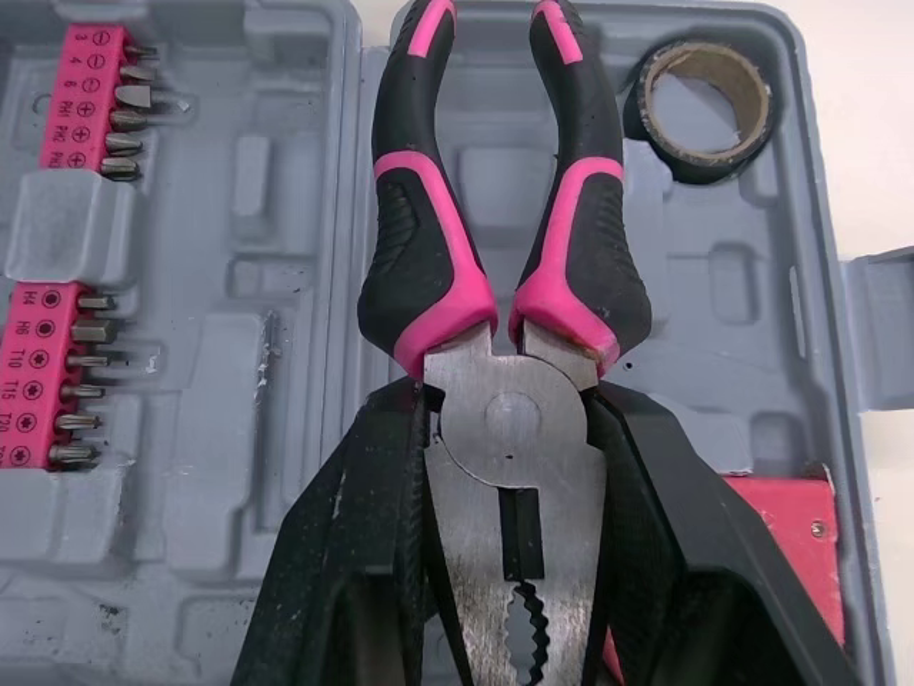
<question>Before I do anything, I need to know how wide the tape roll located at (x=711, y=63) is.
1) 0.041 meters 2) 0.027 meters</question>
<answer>1</answer>
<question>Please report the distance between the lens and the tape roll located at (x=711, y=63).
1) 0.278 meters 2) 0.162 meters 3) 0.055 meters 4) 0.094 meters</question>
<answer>2</answer>
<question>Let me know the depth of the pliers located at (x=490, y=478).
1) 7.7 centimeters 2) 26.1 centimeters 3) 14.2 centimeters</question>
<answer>1</answer>
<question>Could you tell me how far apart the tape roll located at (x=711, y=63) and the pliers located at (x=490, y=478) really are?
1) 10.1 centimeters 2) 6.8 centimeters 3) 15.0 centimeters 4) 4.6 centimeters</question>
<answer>3</answer>
